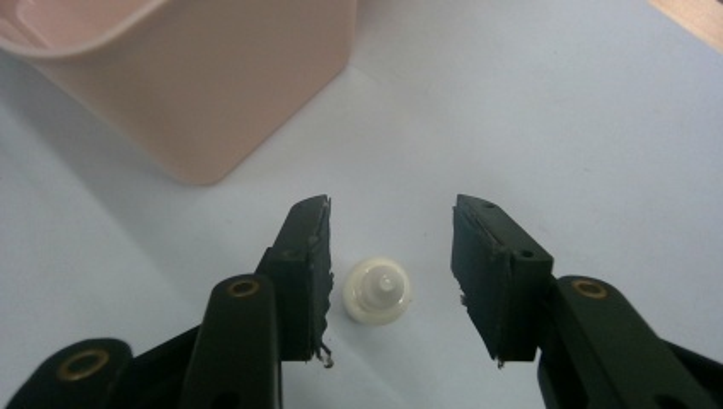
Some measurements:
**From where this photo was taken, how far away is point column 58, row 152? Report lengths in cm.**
~22.9 centimeters

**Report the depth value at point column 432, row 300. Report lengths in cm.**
~21.6 centimeters

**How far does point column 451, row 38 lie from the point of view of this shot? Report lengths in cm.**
~27.2 centimeters

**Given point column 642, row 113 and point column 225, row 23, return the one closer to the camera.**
point column 225, row 23

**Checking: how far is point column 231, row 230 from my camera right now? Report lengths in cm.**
~22.1 centimeters

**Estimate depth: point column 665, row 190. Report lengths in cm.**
~24.5 centimeters

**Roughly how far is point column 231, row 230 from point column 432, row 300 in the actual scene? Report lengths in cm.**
~12.6 centimeters

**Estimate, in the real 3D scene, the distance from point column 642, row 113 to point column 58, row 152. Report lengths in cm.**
~39.2 centimeters

